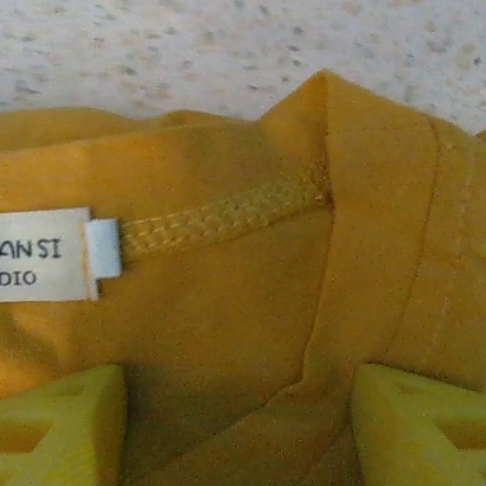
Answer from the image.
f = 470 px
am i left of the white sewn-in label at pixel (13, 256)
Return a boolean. false
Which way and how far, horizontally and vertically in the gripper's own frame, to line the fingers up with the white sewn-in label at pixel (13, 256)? 4.3 centimetres left / 2.6 centimetres up
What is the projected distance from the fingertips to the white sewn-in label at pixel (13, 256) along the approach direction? approx. 0.8 centimetres
